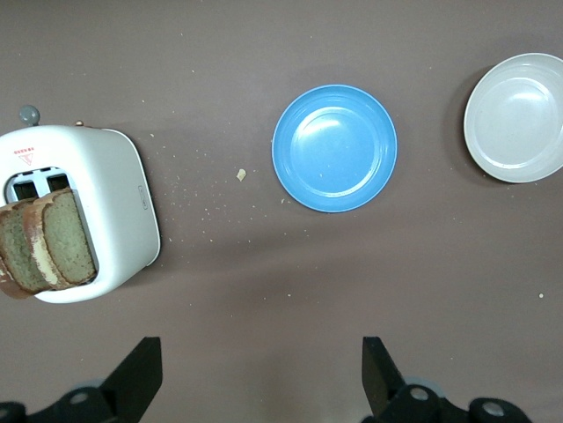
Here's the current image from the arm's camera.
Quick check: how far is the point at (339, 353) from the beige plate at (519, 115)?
50.1 cm
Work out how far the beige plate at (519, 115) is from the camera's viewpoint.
53.4 cm
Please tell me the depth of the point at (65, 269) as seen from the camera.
37.3 cm
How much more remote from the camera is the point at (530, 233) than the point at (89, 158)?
17.5 cm
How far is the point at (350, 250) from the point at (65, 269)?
41.7 cm
